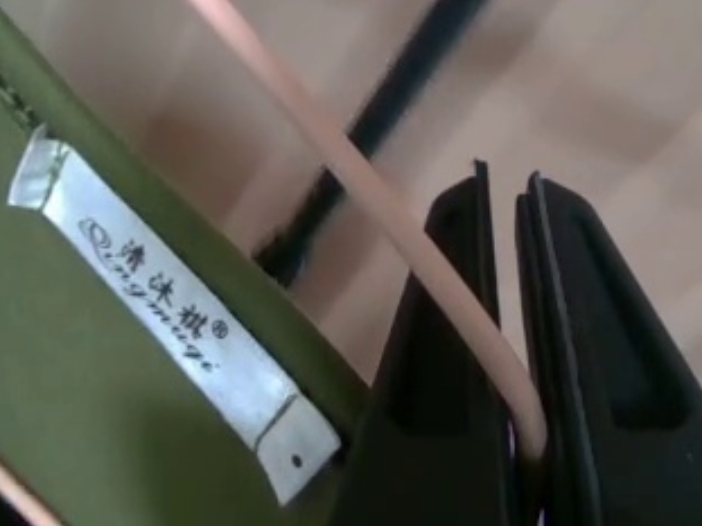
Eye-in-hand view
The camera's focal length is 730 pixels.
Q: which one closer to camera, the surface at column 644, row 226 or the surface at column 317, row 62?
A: surface at column 317, row 62
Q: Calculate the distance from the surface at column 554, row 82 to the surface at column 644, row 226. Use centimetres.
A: 22.7
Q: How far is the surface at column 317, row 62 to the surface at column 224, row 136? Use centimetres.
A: 15.4
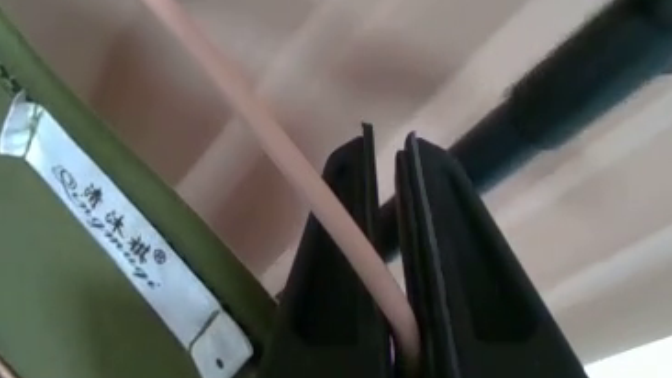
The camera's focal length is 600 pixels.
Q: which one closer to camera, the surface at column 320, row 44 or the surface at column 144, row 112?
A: surface at column 320, row 44
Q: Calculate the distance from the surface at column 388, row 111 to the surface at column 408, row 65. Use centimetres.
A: 7.6
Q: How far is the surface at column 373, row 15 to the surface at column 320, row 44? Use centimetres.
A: 6.0
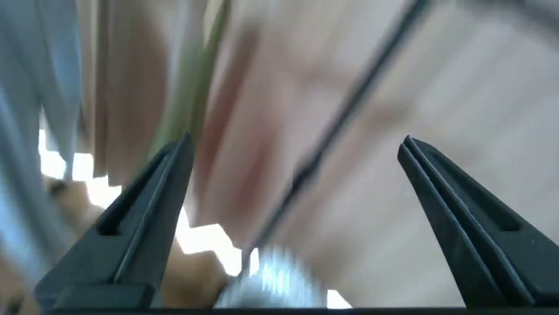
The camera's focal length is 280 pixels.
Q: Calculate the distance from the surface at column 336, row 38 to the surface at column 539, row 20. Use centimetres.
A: 35.4
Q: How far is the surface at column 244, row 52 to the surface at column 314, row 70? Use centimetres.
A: 16.7
